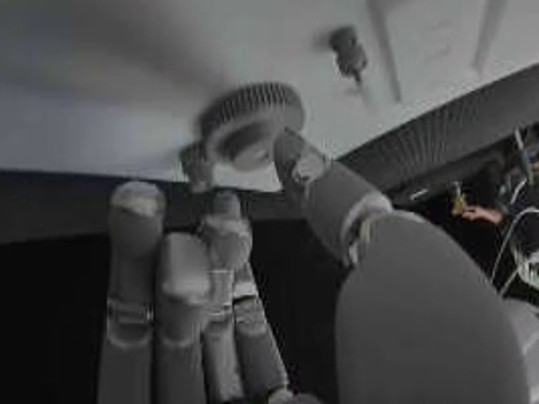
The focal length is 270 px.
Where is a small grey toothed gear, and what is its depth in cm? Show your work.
Position in the image: (241, 130)
Endpoints: (202, 137), (303, 117)
Size in the image = sqrt((303 - 202)^2 + (137 - 117)^2) = 103 px
Real size: about 5.6 cm
Distance from the camera = focal length * real size / size in the image = 270 * 5.6 / 103 = 14.7 cm
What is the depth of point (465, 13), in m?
0.101
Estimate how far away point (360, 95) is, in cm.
17.2
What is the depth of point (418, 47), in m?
0.121
